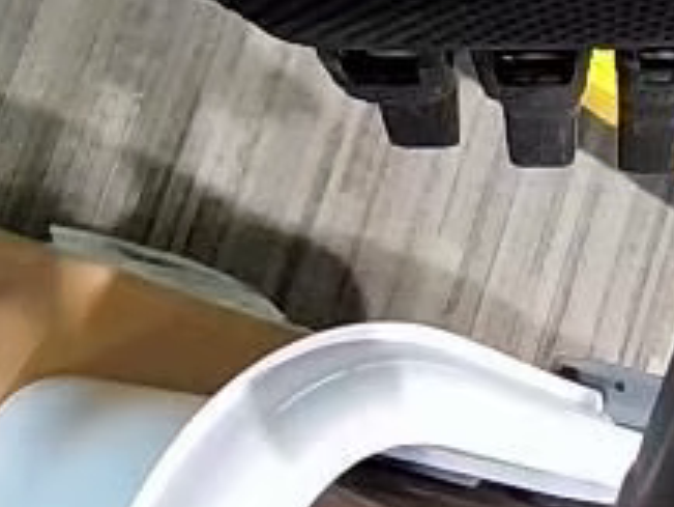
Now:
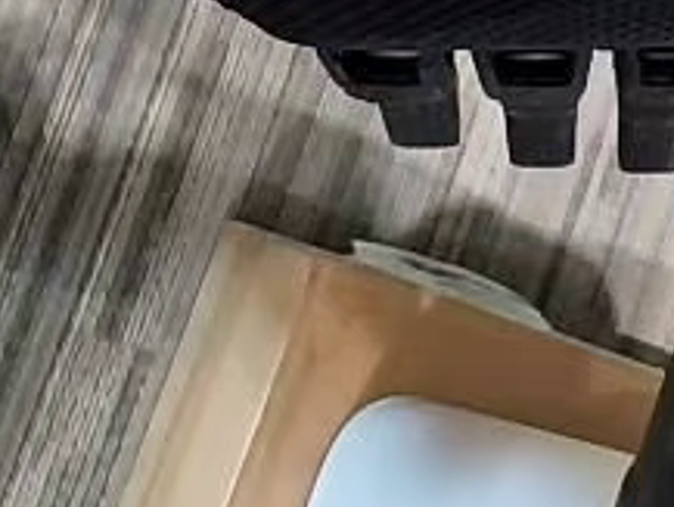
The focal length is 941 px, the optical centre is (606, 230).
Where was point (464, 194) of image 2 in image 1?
[186, 182]
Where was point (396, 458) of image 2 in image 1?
[49, 434]
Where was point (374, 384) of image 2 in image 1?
[35, 363]
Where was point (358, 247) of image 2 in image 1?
[57, 233]
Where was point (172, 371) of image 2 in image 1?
out of view
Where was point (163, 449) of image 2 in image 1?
out of view
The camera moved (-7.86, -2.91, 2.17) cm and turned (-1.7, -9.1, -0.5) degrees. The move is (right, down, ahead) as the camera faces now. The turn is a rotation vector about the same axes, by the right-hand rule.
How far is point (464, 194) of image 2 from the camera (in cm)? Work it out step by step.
Match in image 1: (186, 182)
Lens distortion: small
Corrected for the turn = (186, 182) rotated by (1.7, 9.1, 0.5) degrees = (355, 154)
Disparity in x = 355 - 464 = -109 px
Pixels from centre = 355 - 606 = -251 px
Depth = (focal length * move right - pixels from centre * move ahead) / disparity = (941 * (-7.86) - (-251) * 2.17) / (-109) = (-7396.26 - (-544.67)) / (-109) = -6851.59 / (-109) = 62.9 cm
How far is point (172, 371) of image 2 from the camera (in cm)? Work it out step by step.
Match in image 1: out of view, so can't triangulate
Estimated depth: about 55.2 cm
